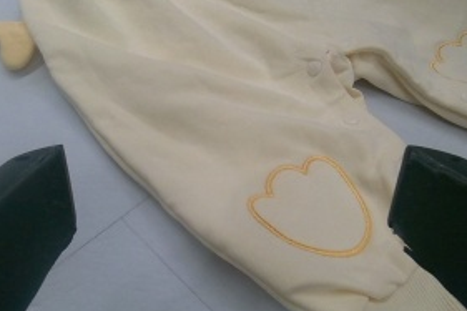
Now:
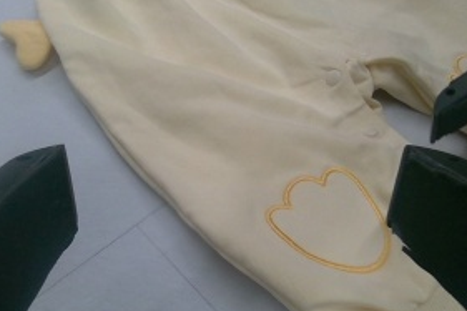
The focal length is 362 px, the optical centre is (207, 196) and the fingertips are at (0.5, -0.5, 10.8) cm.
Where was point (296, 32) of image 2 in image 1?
[277, 25]
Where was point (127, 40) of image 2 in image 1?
[109, 38]
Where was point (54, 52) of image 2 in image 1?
[37, 51]
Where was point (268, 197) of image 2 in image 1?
[250, 186]
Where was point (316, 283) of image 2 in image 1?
[297, 268]
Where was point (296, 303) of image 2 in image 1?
[277, 288]
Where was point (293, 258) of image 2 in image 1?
[274, 244]
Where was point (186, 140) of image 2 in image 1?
[170, 133]
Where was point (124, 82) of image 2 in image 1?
[107, 79]
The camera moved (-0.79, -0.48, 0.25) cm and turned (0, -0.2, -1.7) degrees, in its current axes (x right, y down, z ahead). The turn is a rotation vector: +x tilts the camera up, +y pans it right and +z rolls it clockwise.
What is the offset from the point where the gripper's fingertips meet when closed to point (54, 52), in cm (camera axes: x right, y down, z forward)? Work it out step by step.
In image 1: (37, 51)
Lens distortion: small
Without the rotation = (37, 51) rotated by (0, 0.2, 1.7) degrees = (43, 46)
Parallax in x = 43 - 54 = -11 px
Pixels from centre = 43 - 207 = -164 px
Depth = (focal length * move right - pixels from centre * move ahead) / parallax = (362 * (-0.79) - (-164) * 0.25) / (-11) = (-285.98 - (-41)) / (-11) = -244.98 / (-11) = 22.3 cm
Right of the camera ≈ -9.6 cm
Down from the camera ≈ -9.0 cm
From the fingertips = (right, down, depth) - fingertips = (-9.6, -9.0, 22.3) - (0.5, -0.5, 10.8) = (-10.1, -8.5, 11.5) cm
Between the fingers? no
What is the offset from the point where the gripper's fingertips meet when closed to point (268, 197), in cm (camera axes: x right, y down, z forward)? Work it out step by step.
In image 1: (250, 186)
Lens distortion: small
Without the rotation = (250, 186) rotated by (0, 0.2, 1.7) degrees = (252, 187)
Parallax in x = 252 - 268 = -16 px
Pixels from centre = 252 - 207 = 45 px
Depth = (focal length * move right - pixels from centre * move ahead) / parallax = (362 * (-0.79) - 45 * 0.25) / (-16) = (-285.98 - 11.25) / (-16) = -297.23 / (-16) = 18.6 cm
Right of the camera = (x - centre x) * depth / focal length = (268 - 207) * 18.6 / 362 = 3.1 cm
Down from the camera = (y - centre y) * depth / focal length = (197 - 196) * 18.6 / 362 = 0.1 cm
From the fingertips = (right, down, depth) - fingertips = (3.1, 0.1, 18.6) - (0.5, -0.5, 10.8) = (2.6, 0.6, 7.8) cm
Between the fingers? no
